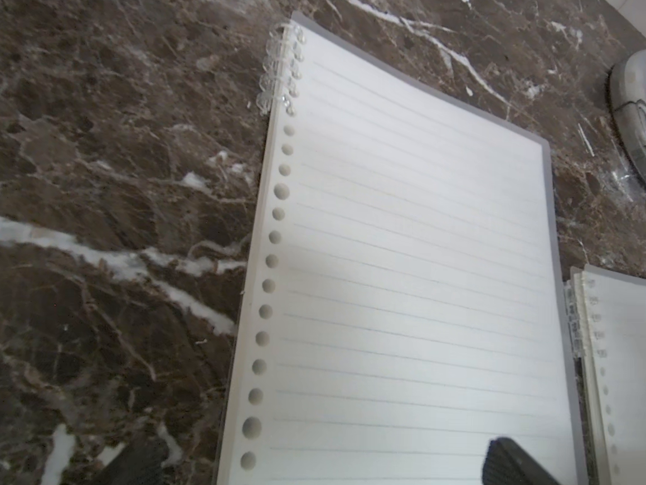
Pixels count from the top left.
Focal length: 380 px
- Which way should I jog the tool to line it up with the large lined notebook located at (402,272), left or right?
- Right
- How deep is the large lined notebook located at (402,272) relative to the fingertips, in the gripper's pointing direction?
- 0.096 meters
